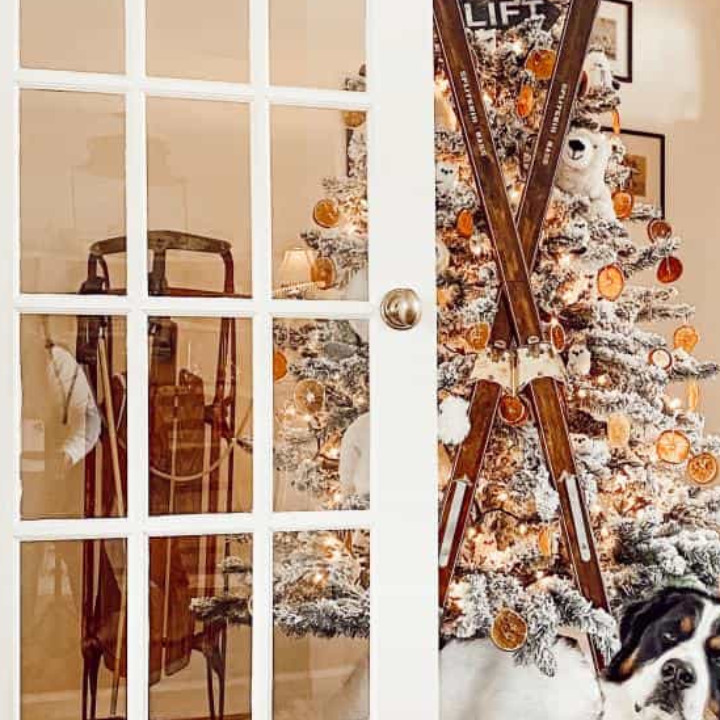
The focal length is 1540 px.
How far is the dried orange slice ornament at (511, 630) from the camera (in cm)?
328.1
